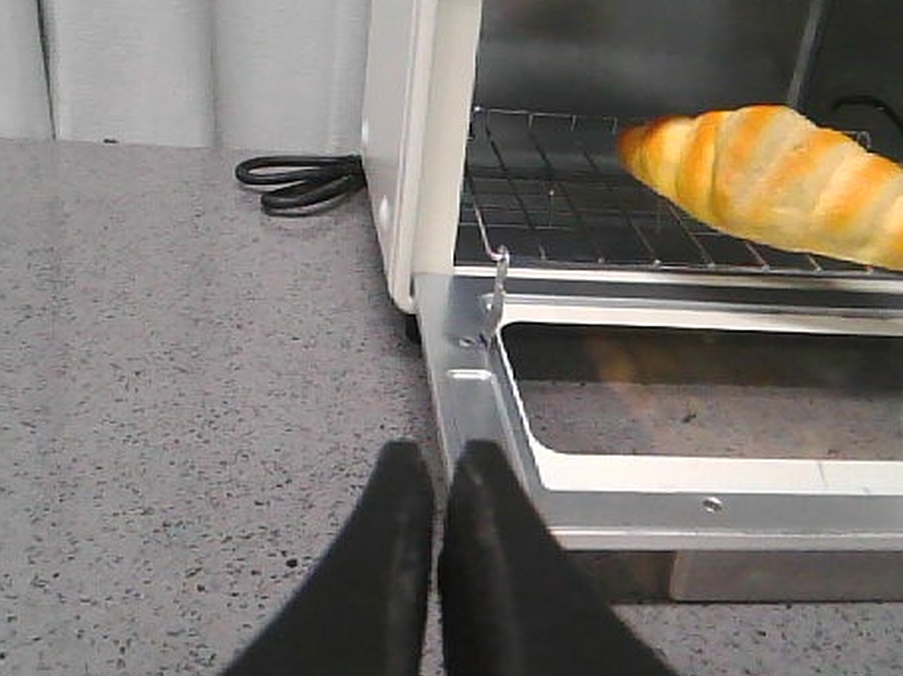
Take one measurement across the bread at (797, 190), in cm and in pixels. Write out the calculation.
True size ≈ 5.2 cm
Endpoints: (782, 247), (815, 128)
Size in the image = √((815 − 782)² + (247 − 128)²) = 123 px
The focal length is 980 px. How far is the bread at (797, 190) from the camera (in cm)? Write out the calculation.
Distance from the camera = focal length × true size ÷ size in the image = 980 × 5.2 ÷ 123 = 41.4 cm
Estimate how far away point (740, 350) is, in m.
0.485
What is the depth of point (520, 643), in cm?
7.2
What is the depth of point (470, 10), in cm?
38.5
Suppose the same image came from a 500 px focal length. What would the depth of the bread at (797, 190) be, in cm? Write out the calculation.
Distance from the camera = focal length × true size ÷ size in the image = 500 × 5.2 ÷ 123 = 21.1 cm
